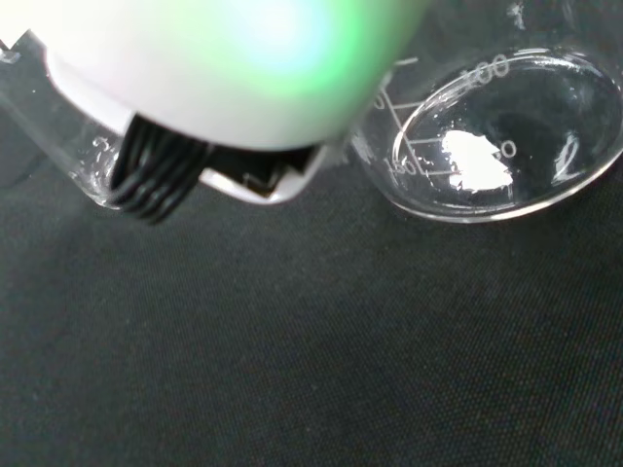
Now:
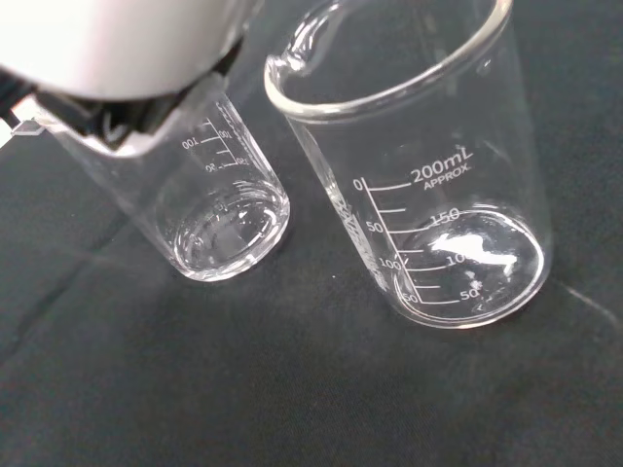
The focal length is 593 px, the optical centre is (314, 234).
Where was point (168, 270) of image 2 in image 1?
[83, 201]
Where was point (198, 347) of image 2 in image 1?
[98, 292]
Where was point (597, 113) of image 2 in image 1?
out of view
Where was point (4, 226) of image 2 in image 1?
out of view
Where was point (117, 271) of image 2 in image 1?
[25, 208]
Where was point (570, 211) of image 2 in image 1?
out of view
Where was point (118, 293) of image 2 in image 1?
[20, 233]
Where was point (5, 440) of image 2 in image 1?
out of view
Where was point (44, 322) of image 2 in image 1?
out of view
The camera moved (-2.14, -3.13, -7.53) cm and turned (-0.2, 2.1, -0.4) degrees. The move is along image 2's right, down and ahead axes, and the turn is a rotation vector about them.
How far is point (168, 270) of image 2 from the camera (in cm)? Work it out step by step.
Match in image 1: (83, 201)
Lens distortion: small
Corrected for the turn = (83, 201) rotated by (0.2, -2.1, 0.4) degrees = (58, 197)
Disparity in x = 58 − 168 = -110 px
Pixels from centre = 58 − 314 = -256 px
Depth = (focal length × move right − pixels from centre × move ahead) / disparity = (593 × (-2.14) − (-256) × (-7.53)) / (-110) = (-1269.02 − 1927.68) / (-110) = -3196.7 / (-110) = 29.1 cm
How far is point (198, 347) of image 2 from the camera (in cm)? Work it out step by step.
Match in image 1: (98, 292)
Lens distortion: small
Corrected for the turn = (98, 292) rotated by (0.2, -2.1, 0.4) degrees = (73, 289)
Disparity in x = 73 − 198 = -125 px
Pixels from centre = 73 − 314 = -241 px
Depth = (focal length × move right − pixels from centre × move ahead) / disparity = (593 × (-2.14) − (-241) × (-7.53)) / (-125) = (-1269.02 − 1814.73) / (-125) = -3083.75 / (-125) = 24.7 cm
